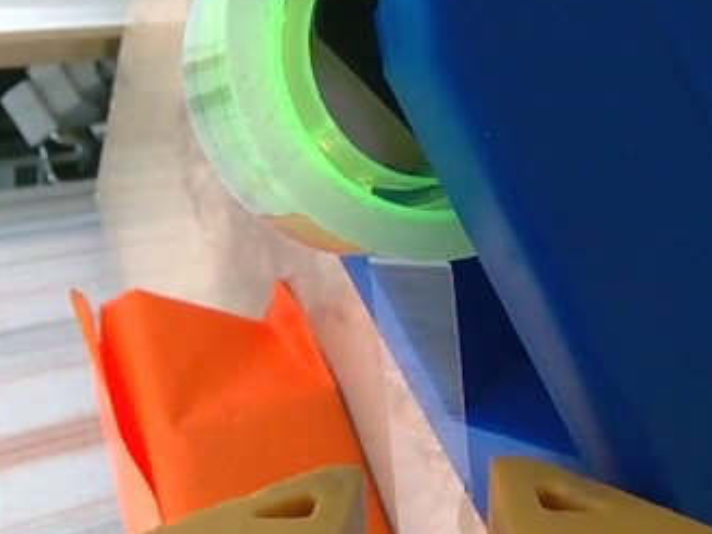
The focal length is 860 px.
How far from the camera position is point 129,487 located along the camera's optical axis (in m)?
0.318

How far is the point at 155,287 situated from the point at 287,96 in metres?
0.612

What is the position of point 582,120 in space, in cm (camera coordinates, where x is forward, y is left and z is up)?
(7.7, -2.1, 1.4)

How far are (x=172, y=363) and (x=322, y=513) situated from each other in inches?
9.24

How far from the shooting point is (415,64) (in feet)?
0.251

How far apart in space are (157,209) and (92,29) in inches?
9.76

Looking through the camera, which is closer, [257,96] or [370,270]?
[257,96]

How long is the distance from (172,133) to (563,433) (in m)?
0.458

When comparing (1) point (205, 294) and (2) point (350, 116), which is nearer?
(2) point (350, 116)

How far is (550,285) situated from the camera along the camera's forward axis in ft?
0.257

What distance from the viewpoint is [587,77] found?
77 millimetres

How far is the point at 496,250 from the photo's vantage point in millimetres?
81

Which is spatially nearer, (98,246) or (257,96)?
(257,96)

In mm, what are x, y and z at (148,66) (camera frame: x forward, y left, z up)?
(554, 133, 130)

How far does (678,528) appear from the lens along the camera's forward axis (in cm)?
7.5

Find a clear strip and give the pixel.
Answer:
[435, 370]

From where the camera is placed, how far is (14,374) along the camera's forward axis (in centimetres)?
91.4

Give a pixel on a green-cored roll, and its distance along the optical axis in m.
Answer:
[304,66], 0.083 m

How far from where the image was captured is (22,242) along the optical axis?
94.3cm
